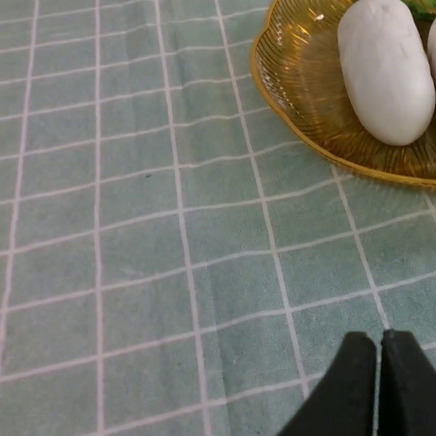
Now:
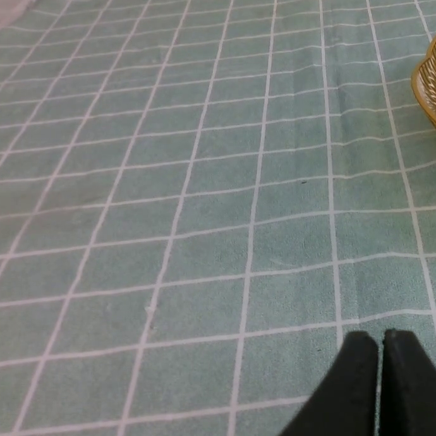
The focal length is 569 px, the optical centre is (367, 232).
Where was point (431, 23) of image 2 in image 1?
out of view
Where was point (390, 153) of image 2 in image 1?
[238, 135]
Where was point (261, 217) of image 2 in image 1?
[105, 221]
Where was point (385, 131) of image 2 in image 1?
[231, 107]
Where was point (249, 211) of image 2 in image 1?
[92, 215]
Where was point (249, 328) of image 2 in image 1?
[107, 348]
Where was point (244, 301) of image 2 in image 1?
[98, 319]
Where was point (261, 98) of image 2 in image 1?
[91, 69]
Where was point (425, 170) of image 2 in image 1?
[273, 154]
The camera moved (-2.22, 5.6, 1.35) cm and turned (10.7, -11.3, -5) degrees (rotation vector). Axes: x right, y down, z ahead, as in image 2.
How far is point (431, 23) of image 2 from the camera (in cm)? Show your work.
In image 1: out of view, so can't triangulate
Depth by eye ~ 52.4 cm
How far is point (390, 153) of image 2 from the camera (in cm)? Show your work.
In image 1: (238, 135)
Lens distortion: small
With the camera's turn undone = (238, 135) rotated by (-10.7, 11.3, 5) degrees = (358, 238)
Parallax in y = 238 - 153 = 85 px
Pixels from centre = 238 - 232 = 6 px
Depth = (focal length * move down - pixels from centre * move ahead) / parallax = (569 * 5.6 - 6 * 1.35) / 85 = (3186.4 - 8.1) / 85 = 3178.3 / 85 = 37.4 cm
